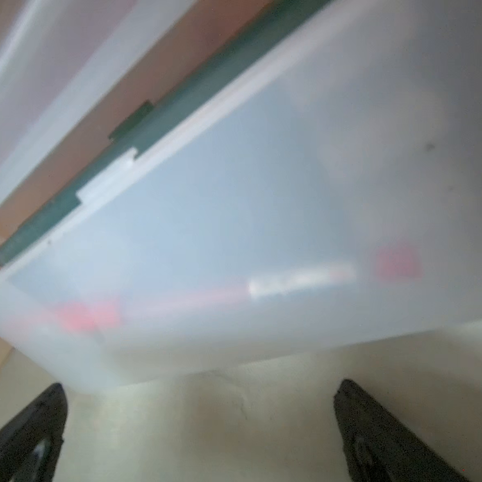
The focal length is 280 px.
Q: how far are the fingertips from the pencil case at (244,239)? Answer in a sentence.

The gap between the jaw tips and the pencil case at (244,239) is about 5.6 cm.

